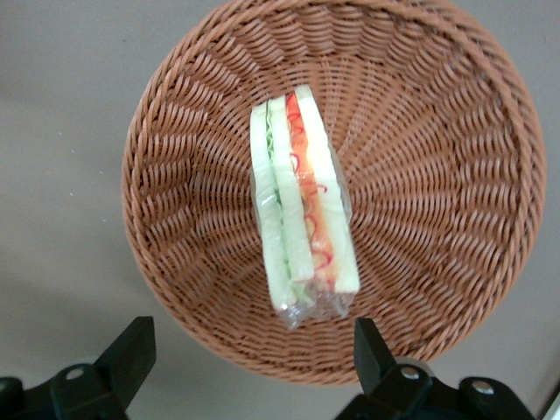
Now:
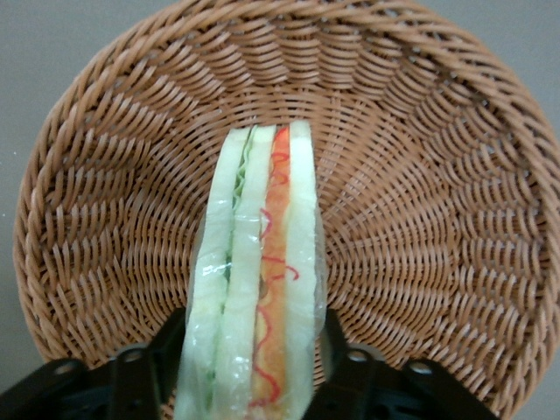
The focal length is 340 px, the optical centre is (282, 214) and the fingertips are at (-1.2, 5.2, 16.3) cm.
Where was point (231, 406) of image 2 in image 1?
[303, 273]
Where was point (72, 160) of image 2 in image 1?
[149, 160]
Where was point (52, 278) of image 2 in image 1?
[155, 249]
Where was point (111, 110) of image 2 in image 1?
[167, 117]
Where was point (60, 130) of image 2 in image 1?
[139, 140]
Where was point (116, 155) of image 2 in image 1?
[176, 150]
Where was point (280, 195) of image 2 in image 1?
[301, 140]
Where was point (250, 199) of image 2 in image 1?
[280, 149]
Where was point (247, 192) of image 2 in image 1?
[277, 146]
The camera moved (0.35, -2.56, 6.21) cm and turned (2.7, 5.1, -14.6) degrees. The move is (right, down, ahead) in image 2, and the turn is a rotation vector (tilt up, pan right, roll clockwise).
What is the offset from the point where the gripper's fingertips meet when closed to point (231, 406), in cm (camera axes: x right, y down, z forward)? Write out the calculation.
Same point in image 1: (303, 273)
Lens distortion: small
Without the rotation = (303, 273) rotated by (-2.7, -5.1, 14.6) degrees = (255, 289)
Parallax in y = 289 − 406 = -117 px
Pixels from centre = 289 − 214 = 75 px
Depth = (focal length × move down − pixels from centre × move ahead) ÷ parallax = (340 × (-2.56) − 75 × 6.21) ÷ (-117) = (-870.4 − 465.75) ÷ (-117) = -1336.15 ÷ (-117) = 11.4 cm
Right of the camera = (x − centre x) × depth ÷ focal length = (231 − 282) × 11.4 ÷ 340 = -1.7 cm
Down from the camera = (y − centre y) × depth ÷ focal length = (406 − 214) × 11.4 ÷ 340 = 6.4 cm
Offset = (right, down, depth) − fingertips = (-1.7, 6.4, 11.4) − (-1.2, 5.2, 16.3) = (-0.5, 1.2, -4.9) cm
Would closing now pinch that exact spot? maybe
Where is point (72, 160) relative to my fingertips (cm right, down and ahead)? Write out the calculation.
Same point in image 1: (149, 160)
Lens distortion: small
Without the rotation = (149, 160) rotated by (-2.7, -5.1, 14.6) degrees = (131, 138)
Parallax in x = 131 − 72 = 59 px
Pixels from centre = 131 − 282 = -151 px
Depth = (focal length × move right − pixels from centre × move ahead) ÷ parallax = (340 × 0.35 − (-151) × 6.21) ÷ 59 = (119 − (-937.71)) ÷ 59 = 1056.71 ÷ 59 = 17.9 cm
Right of the camera = (x − centre x) × depth ÷ focal length = (72 − 282) × 17.9 ÷ 340 = -11.1 cm
Down from the camera = (y − centre y) × depth ÷ focal length = (160 − 214) × 17.9 ÷ 340 = -2.8 cm
Offset = (right, down, depth) − fingertips = (-11.1, -2.8, 17.9) − (-1.2, 5.2, 16.3) = (-9.9, -8.0, 1.6) cm
Would closing now pinch that exact spot? no
